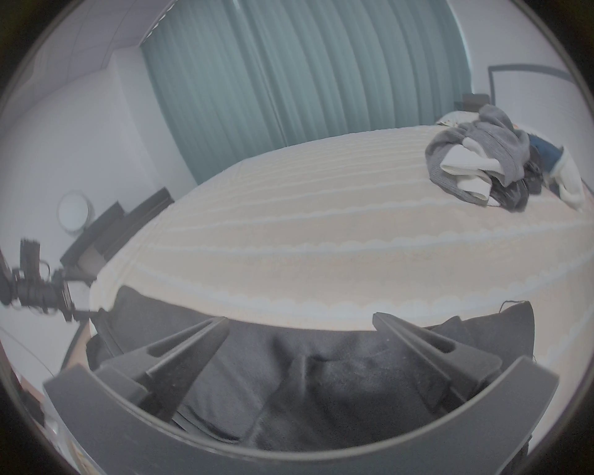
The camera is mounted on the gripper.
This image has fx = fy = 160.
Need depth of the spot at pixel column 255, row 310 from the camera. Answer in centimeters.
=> 15.3cm
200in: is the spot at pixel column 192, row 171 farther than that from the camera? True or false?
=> False
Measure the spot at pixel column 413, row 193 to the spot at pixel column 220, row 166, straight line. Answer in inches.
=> 87.5in
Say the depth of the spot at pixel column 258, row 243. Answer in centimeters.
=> 24.1cm
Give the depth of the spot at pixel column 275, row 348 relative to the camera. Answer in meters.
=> 0.115m
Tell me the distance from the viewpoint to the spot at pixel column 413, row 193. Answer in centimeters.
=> 22.0cm
